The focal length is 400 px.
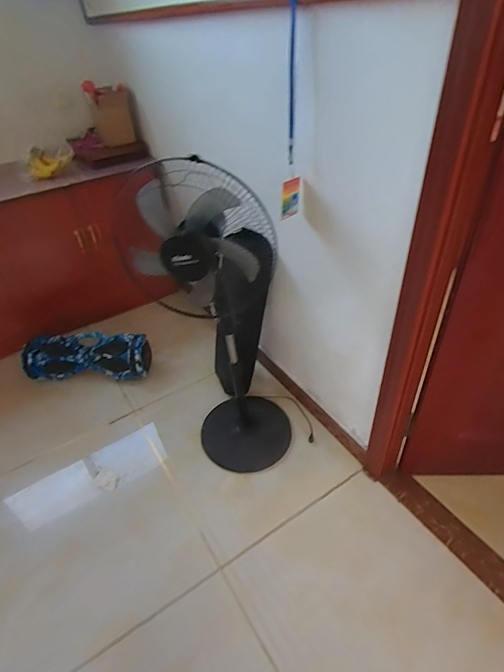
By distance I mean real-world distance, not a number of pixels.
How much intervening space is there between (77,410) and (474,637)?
1686 millimetres

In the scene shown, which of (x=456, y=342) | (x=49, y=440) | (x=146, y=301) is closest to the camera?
(x=456, y=342)

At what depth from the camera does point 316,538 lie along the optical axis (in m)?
1.35

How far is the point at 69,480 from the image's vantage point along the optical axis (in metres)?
1.59

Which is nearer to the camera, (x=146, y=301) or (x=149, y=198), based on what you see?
(x=149, y=198)

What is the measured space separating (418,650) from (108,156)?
7.971 feet

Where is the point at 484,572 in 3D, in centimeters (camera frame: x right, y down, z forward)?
(74.8, 76.0, 128.8)

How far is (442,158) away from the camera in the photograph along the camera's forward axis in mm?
821

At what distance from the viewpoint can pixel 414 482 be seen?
1499mm

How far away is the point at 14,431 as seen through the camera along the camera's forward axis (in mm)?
1767

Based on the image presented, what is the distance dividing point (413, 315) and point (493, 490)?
0.87 metres

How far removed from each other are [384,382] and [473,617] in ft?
2.24

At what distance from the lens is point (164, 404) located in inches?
74.10

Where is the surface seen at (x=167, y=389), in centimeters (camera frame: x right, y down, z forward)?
(-41.5, 26.0, 195.1)

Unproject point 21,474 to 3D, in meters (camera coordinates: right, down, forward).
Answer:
(-0.934, 0.560, 1.606)

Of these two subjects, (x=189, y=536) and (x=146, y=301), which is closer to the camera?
(x=189, y=536)

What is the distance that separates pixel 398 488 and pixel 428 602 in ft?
1.28

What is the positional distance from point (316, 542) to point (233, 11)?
200.8 cm

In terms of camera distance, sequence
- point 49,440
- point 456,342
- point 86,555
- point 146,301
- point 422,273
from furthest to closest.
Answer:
point 146,301
point 49,440
point 86,555
point 456,342
point 422,273

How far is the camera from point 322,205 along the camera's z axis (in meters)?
1.26

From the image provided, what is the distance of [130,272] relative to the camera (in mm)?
1176

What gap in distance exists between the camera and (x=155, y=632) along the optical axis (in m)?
1.18

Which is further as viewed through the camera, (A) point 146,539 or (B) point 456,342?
(A) point 146,539
